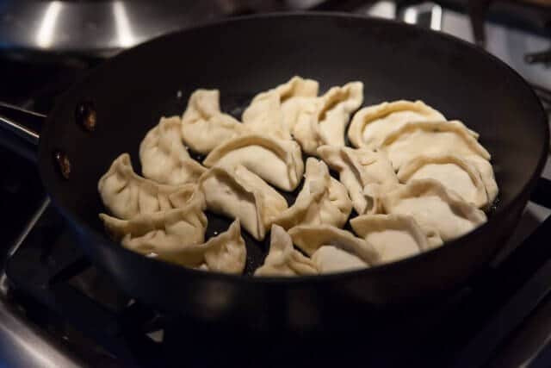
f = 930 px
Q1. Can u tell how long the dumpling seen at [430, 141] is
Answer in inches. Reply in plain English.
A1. Based on the photo, the length of the dumpling seen at [430, 141] is estimated at 2.6 in.

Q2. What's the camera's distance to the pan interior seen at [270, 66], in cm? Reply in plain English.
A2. In camera coordinates, the pan interior seen at [270, 66] has a depth of 66.3 cm.

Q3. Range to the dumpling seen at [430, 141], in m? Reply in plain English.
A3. The camera is separated from the dumpling seen at [430, 141] by 0.598 m.

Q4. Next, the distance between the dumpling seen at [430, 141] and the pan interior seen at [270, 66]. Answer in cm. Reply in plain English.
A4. Measured point to point, the dumpling seen at [430, 141] and the pan interior seen at [270, 66] are 13.4 cm apart.

